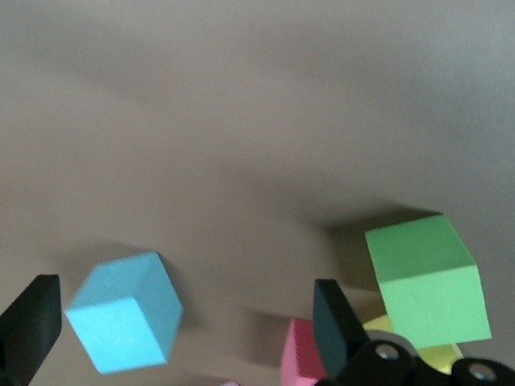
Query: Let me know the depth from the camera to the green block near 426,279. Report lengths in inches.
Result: 10.7 inches.
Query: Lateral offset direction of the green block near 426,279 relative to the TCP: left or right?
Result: Right.
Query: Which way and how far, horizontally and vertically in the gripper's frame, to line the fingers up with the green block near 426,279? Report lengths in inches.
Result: 5.7 inches to the right / 1.5 inches down.
